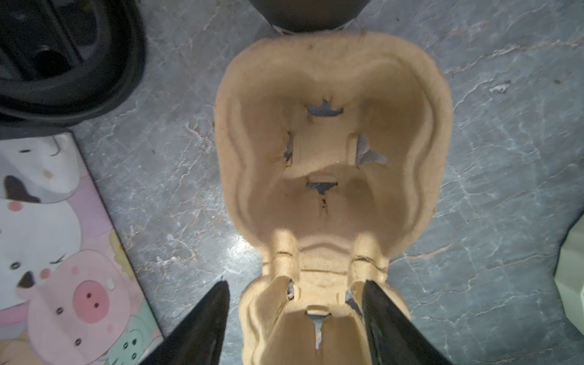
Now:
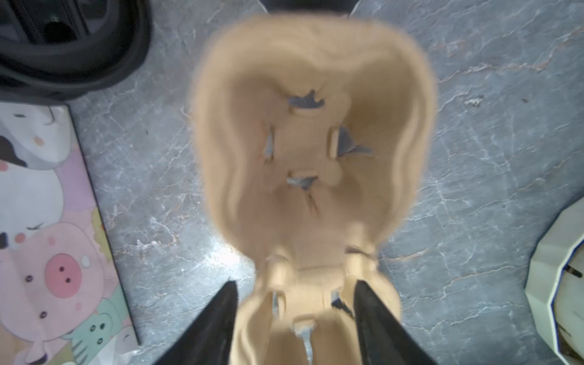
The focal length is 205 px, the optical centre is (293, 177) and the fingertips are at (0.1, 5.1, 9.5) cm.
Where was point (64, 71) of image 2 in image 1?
[63, 101]
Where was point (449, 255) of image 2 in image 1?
[474, 249]
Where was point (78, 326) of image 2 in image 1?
[112, 346]
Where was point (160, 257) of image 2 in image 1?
[181, 271]
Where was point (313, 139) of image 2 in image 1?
[332, 145]
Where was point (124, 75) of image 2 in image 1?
[124, 96]
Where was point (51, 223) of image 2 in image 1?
[73, 253]
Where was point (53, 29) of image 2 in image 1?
[44, 59]
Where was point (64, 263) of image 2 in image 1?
[90, 290]
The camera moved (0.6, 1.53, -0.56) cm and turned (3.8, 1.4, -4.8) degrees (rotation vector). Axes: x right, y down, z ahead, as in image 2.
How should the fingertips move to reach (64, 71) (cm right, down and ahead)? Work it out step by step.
Match in image 1: (63, 101)
Lens distortion: small, but non-square pixels can throw off triangulation
Depth by eye ≈ 11.4 cm
Right of the camera ≈ -12.8 cm
Down from the camera ≈ -5.5 cm
From the fingertips = (right, down, depth) - fingertips = (-12.8, -5.5, 11.4) - (0.1, 5.1, 9.5) = (-12.9, -10.6, 1.9) cm
If I closed now, would that point be between the fingertips? no
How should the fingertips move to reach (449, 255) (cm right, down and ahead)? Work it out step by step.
Match in image 1: (474, 249)
Lens distortion: small
With the camera's turn undone = (474, 249) rotated by (-3.8, -1.4, 4.8) degrees = (463, 278)
Shift in y = 278 - 255 = 23 px
Pixels from centre = 278 - 177 = 101 px
Depth = (focal length * move down - pixels from centre * move ahead) / shift = (205 * 1.53 - 101 * (-0.56)) / 23 = (313.65 - (-56.56)) / 23 = 370.21 / 23 = 16.1 cm
Right of the camera ≈ 12.3 cm
Down from the camera ≈ 5.7 cm
From the fingertips = (right, down, depth) - fingertips = (12.3, 5.7, 16.1) - (0.1, 5.1, 9.5) = (12.2, 0.6, 6.6) cm
If I closed now, would that point be between the fingertips? no
